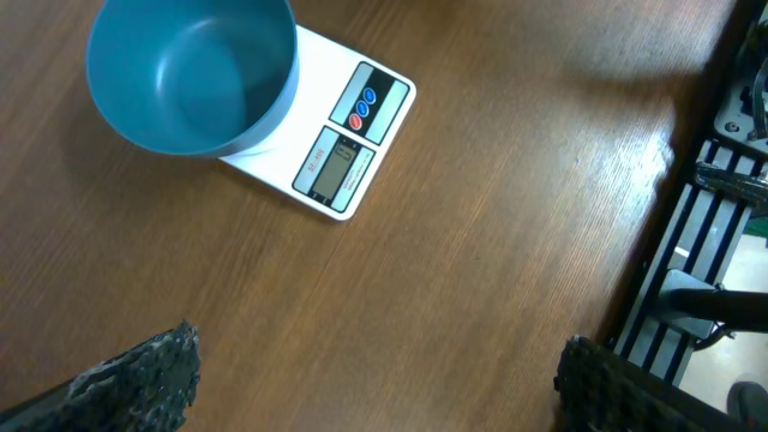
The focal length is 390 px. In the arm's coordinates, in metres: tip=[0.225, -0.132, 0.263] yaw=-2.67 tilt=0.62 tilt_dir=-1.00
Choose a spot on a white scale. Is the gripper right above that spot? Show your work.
White scale: pixel (318, 157)
Spot straight below the gripper: (403, 299)
Offset right in the image ≈ -0.079 m
Offset up in the image ≈ 0.131 m
Image right, in the arm's axes = (cos(yaw), sin(yaw)) = (cos(-2.67), sin(-2.67)) = (-0.891, -0.454)
Image up, in the arm's axes = (-sin(yaw), cos(yaw)) = (0.454, -0.891)
Move = offset right · image right + offset up · image up = -0.079 · (-0.891, -0.454) + 0.131 · (0.454, -0.891) = (0.130, -0.081) m
Goal = tip + move = (0.225, -0.132) + (0.130, -0.081) = (0.355, -0.213) m
Length of the move = √(0.130² + (-0.081)²) = 0.153 m
Lined up (within 0.02 m)? 0.153 ≥ 0.02, so no
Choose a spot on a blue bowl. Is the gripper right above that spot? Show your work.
Blue bowl: pixel (193, 61)
Spot straight below the gripper: (403, 299)
Offset right in the image ≈ -0.195 m
Offset up in the image ≈ 0.218 m
Image right, in the arm's axes = (cos(yaw), sin(yaw)) = (cos(-2.67), sin(-2.67)) = (-0.891, -0.454)
Image up, in the arm's axes = (-sin(yaw), cos(yaw)) = (0.454, -0.891)
Move = offset right · image right + offset up · image up = -0.195 · (-0.891, -0.454) + 0.218 · (0.454, -0.891) = (0.273, -0.106) m
Goal = tip + move = (0.225, -0.132) + (0.273, -0.106) = (0.498, -0.238) m
Length of the move = √(0.273² + (-0.106)²) = 0.293 m
Lined up (within 0.02 m)? 0.293 ≥ 0.02, so no
